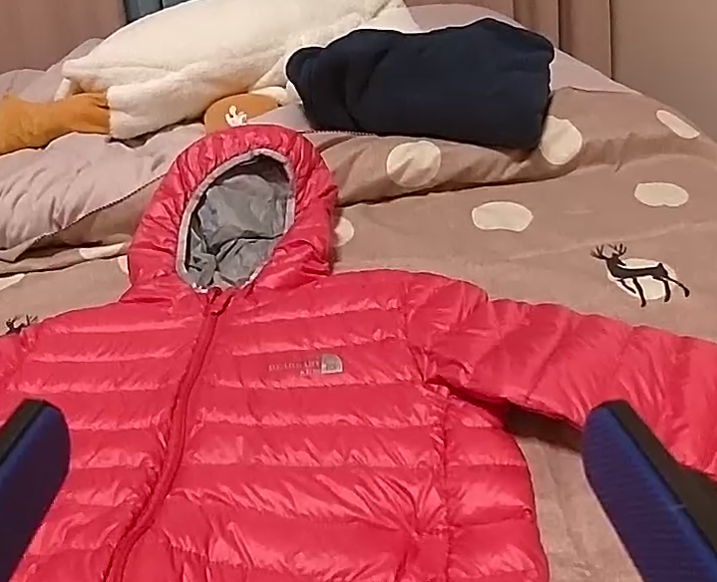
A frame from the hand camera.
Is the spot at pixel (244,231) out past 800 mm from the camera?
no

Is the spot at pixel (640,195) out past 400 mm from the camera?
yes

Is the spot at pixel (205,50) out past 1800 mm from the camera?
no

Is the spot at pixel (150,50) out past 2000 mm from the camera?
no

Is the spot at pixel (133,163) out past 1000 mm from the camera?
no

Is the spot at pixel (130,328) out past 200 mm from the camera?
yes

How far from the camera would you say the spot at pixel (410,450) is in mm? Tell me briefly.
Close to 341 mm.

